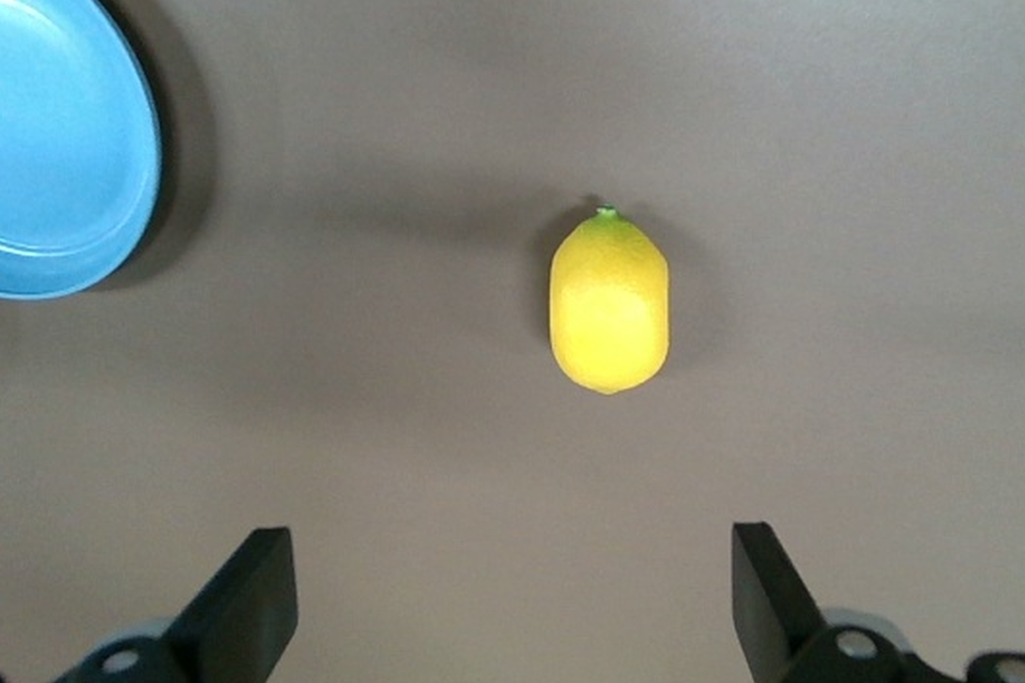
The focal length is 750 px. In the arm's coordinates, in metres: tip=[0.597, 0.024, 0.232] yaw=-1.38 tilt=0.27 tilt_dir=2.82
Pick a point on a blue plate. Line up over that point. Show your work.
Blue plate: pixel (31, 114)
Going straight down, the gripper lands at: (591, 253)
Offset right in the picture ≈ -0.294 m
Offset up in the picture ≈ 0.056 m
Picture right, in the arm's axes = (cos(yaw), sin(yaw)) = (cos(-1.38), sin(-1.38)) = (0.190, -0.982)
Picture up, in the arm's axes = (-sin(yaw), cos(yaw)) = (0.982, 0.190)
Move = offset right × picture right + offset up × picture up = -0.294 × (0.190, -0.982) + 0.056 × (0.982, 0.190) = (-0.001, 0.299) m
New position = tip + move = (0.597, 0.024) + (-0.001, 0.299) = (0.596, 0.323) m
Length of the move = √((-0.001)² + 0.299²) = 0.299 m
Lined up to begin with (within 0.02 m)? 0.299 ≥ 0.02, so no
